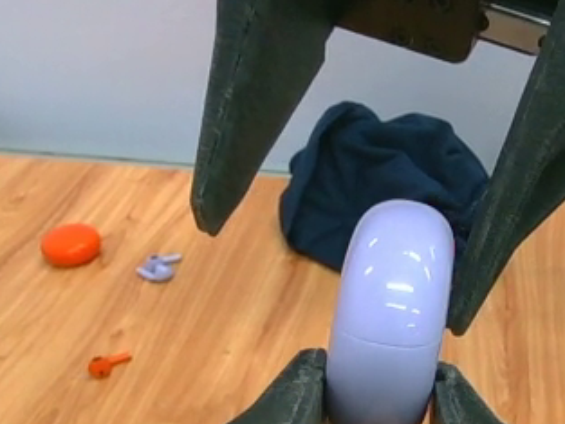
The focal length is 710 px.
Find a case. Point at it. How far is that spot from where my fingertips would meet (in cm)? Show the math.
Where the fingertips would meet: at (377, 372), depth ≈ 14.9 cm
Case: at (394, 323), depth ≈ 12.1 cm
Ahead = object depth - fingertip depth = 12.1 - 14.9 = -2.8 cm
Right of the fingertips ≈ 0.3 cm
Down from the fingertips ≈ -1.2 cm
Distance = sqrt(ahead^2 + right^2 + down^2) = sqrt((-2.8)^2 + 0.3^2 + (-1.2)^2) = 3.1 cm
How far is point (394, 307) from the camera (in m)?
0.122
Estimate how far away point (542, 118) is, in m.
0.135
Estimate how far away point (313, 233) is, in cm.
62.3
